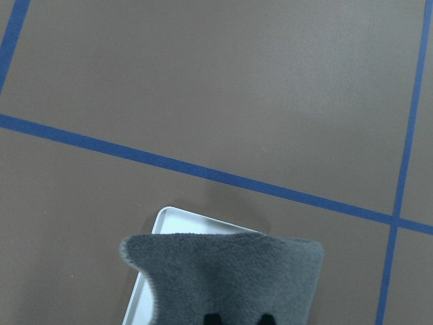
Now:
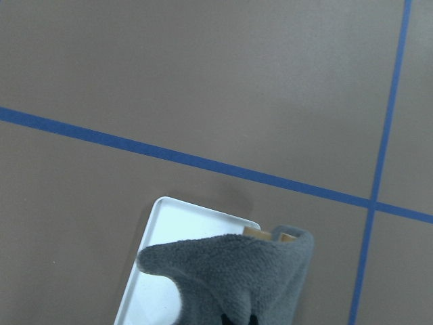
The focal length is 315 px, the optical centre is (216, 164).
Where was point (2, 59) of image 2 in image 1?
[26, 73]
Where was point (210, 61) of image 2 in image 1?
[228, 74]
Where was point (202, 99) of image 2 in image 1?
[220, 113]
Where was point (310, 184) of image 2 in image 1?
[329, 199]
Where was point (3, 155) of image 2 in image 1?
[23, 167]
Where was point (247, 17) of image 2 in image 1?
[266, 31]
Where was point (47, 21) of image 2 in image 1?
[69, 36]
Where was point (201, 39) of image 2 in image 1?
[219, 53]
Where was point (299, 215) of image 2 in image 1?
[318, 231]
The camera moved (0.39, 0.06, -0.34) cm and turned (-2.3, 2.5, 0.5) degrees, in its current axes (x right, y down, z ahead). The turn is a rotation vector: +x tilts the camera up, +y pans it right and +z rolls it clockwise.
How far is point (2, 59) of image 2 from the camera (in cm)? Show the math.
In image 1: (26, 73)
Lens distortion: small
Without the rotation = (26, 73) rotated by (2.3, -2.5, -0.5) degrees = (3, 58)
Disparity in x = 3 − 2 = 1 px, too small to triangulate
Depth by eye ≈ 24.9 cm
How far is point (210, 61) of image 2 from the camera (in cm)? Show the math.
In image 1: (228, 74)
Lens distortion: small
Without the rotation = (228, 74) rotated by (2.3, -2.5, -0.5) degrees = (213, 60)
Disparity in x = 213 − 210 = 3 px, too small to triangulate
Depth by eye ≈ 31.1 cm
